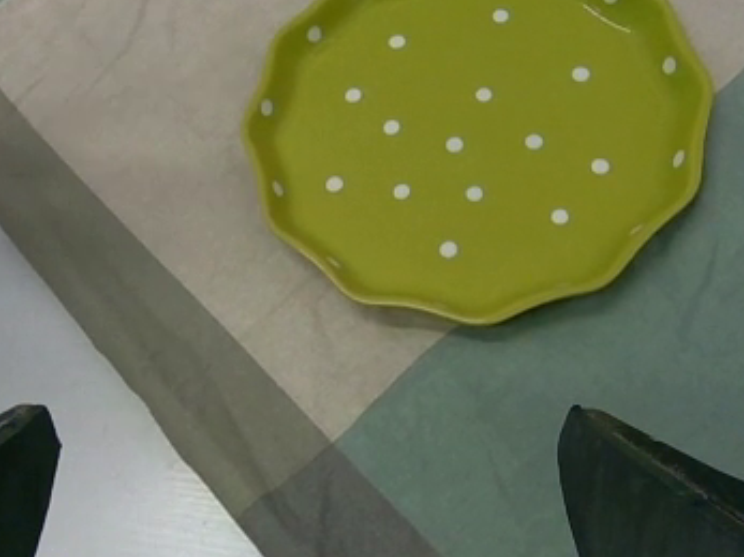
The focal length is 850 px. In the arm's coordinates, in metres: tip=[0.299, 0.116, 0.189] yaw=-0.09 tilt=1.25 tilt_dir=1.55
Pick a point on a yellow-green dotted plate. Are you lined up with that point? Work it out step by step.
Yellow-green dotted plate: pixel (477, 121)
Going straight down, the gripper lands at: (409, 541)
Gap right in the image ~ 0.039 m
Gap up in the image ~ 0.178 m
Image right, in the arm's axes = (cos(yaw), sin(yaw)) = (cos(-0.09), sin(-0.09)) = (0.996, -0.090)
Image up, in the arm's axes = (-sin(yaw), cos(yaw)) = (0.090, 0.996)
Move = gap right * image right + gap up * image up = 0.039 * (0.996, -0.090) + 0.178 * (0.090, 0.996) = (0.055, 0.174) m
Goal = tip + move = (0.299, 0.116) + (0.055, 0.174) = (0.354, 0.290) m
Length of the move = sqrt(0.055**2 + 0.174**2) = 0.182 m
Lined up (within 0.02 m)? 0.182 >= 0.02, so no
